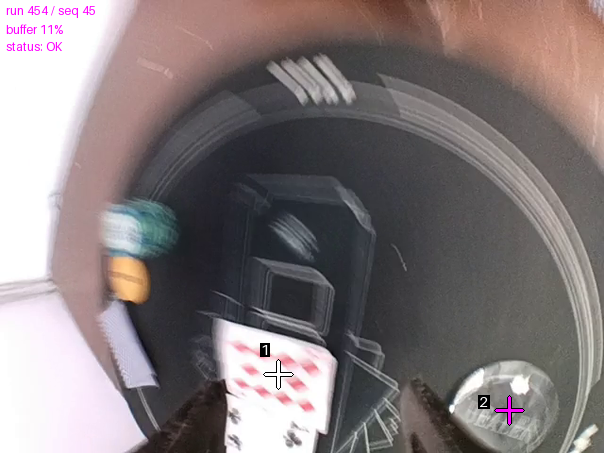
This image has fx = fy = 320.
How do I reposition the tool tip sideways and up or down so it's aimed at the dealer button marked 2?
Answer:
The offset is 11.2 centimetres to the right and 6.2 centimetres down.
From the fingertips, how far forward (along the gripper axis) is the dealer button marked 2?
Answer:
That'd be 2.2 centimetres.
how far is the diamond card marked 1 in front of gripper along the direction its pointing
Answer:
Still 8.4 centimetres.
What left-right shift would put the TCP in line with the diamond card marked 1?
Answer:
It comes to 2.5 centimetres to the left.
